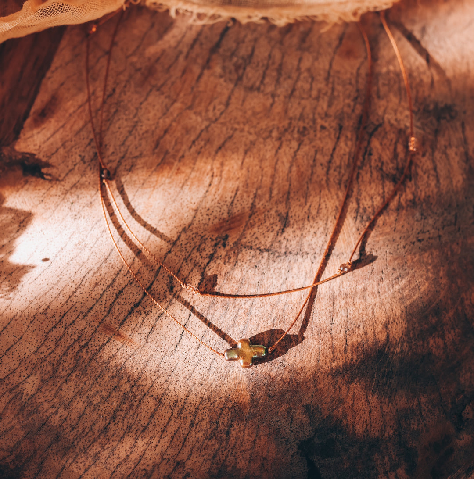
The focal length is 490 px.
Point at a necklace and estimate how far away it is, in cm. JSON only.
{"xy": [344, 267], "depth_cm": 17.9}
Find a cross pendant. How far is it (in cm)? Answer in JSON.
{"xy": [245, 353], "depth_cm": 16.3}
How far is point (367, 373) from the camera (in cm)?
16.5
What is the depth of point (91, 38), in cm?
21.2
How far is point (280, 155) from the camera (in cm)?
19.9
